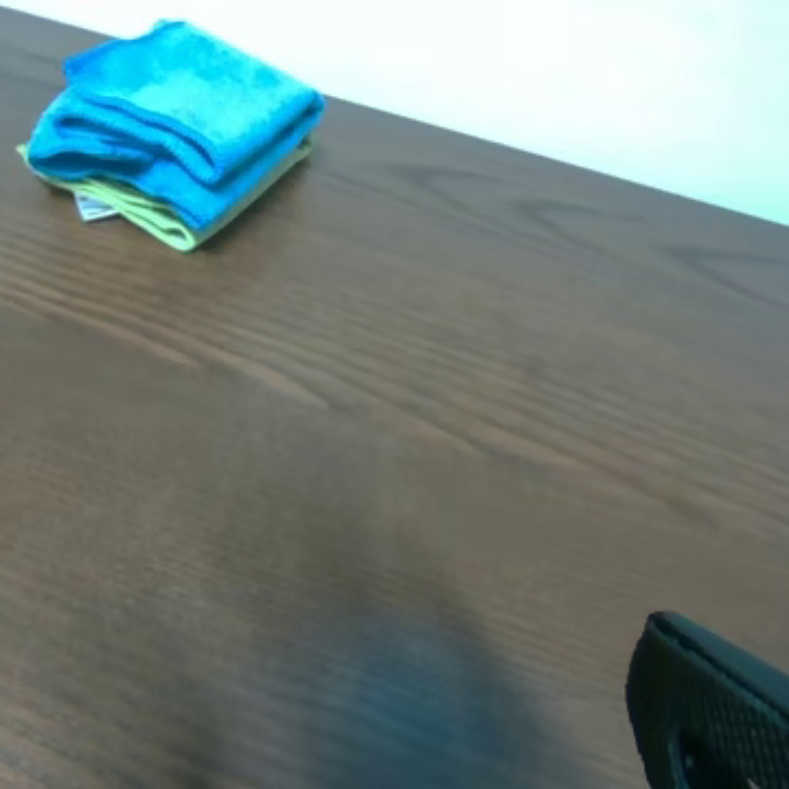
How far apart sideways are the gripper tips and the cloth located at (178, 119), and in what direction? left by 2.3 inches
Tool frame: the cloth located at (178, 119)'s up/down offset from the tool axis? up by 1.6 inches
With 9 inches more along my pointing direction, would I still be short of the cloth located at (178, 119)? yes
